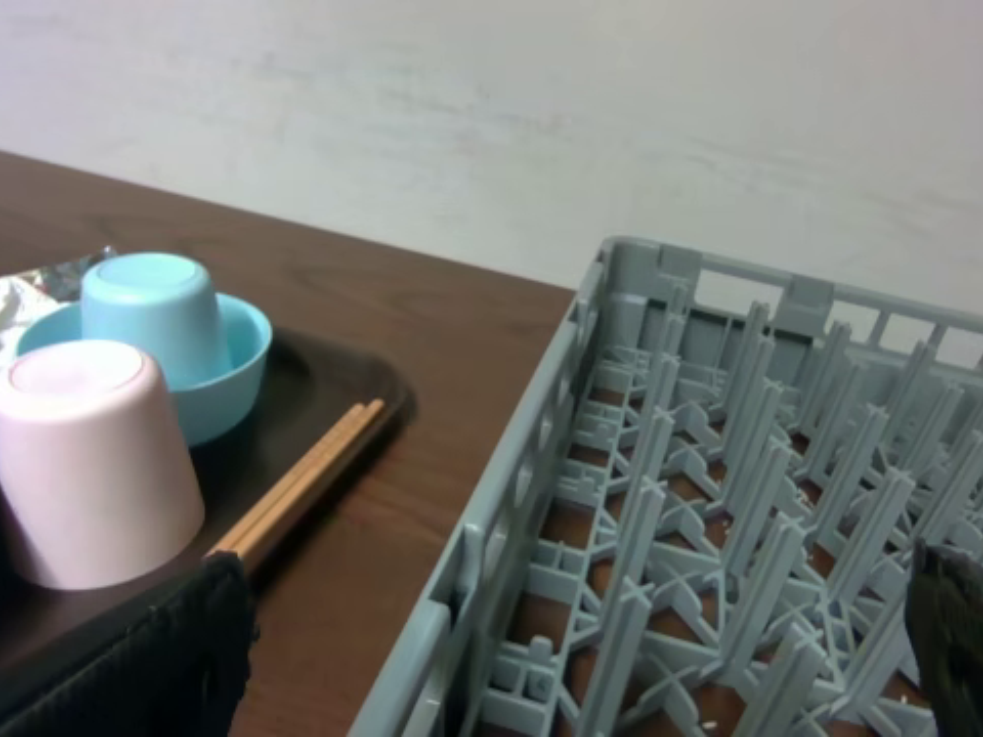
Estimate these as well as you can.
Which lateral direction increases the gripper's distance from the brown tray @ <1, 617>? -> right
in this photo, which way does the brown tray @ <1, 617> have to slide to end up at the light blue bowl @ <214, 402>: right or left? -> right
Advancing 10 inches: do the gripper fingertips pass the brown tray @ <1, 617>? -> yes
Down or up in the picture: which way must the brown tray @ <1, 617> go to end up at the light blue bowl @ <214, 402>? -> up
